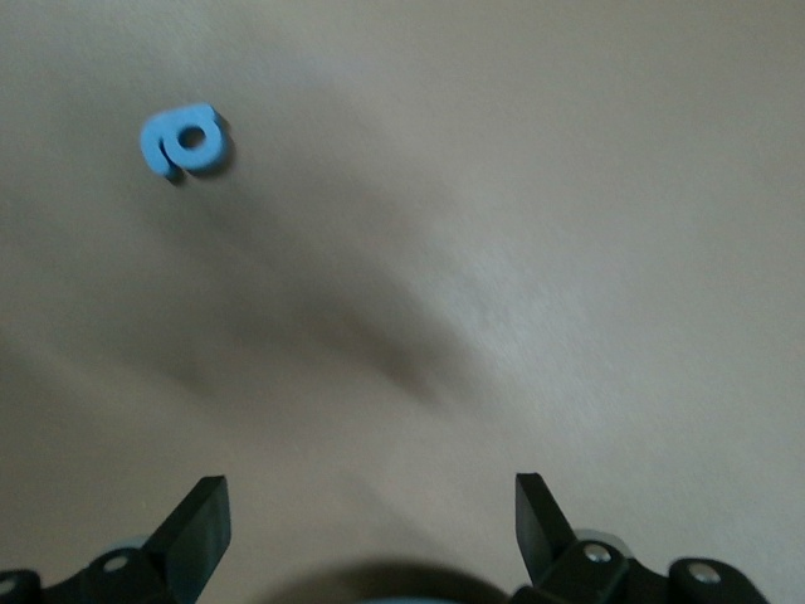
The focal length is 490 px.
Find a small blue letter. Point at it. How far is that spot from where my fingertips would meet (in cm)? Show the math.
Where the fingertips would meet: at (373, 481), depth ≈ 16.4 cm
Small blue letter: at (166, 154), depth ≈ 20.1 cm
Ahead = object depth - fingertip depth = 20.1 - 16.4 = 3.7 cm
Right of the fingertips ≈ -8.9 cm
Down from the fingertips ≈ -12.2 cm
Distance = sqrt(ahead^2 + right^2 + down^2) = sqrt(3.7^2 + (-8.9)^2 + (-12.2)^2) = 15.5 cm
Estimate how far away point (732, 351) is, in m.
0.225
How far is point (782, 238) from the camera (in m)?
0.219
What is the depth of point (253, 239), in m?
0.211
